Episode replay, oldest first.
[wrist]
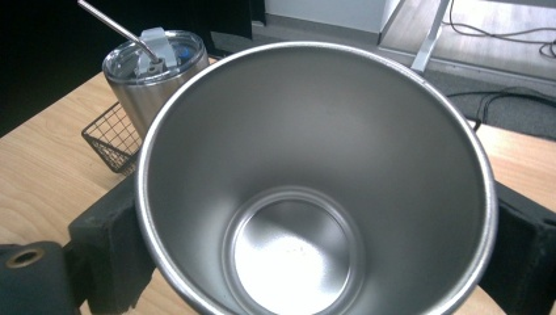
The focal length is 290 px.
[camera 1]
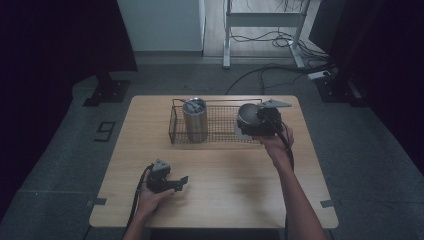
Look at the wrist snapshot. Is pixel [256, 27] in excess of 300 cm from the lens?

No.

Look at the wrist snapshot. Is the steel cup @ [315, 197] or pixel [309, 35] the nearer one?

The steel cup @ [315, 197] is closer.

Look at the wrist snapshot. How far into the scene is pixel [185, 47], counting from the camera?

Pixel [185, 47] sits about 24.8 cm away.

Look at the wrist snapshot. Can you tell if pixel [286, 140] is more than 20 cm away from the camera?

No.

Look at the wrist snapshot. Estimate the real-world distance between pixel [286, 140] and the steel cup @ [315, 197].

2.9 cm

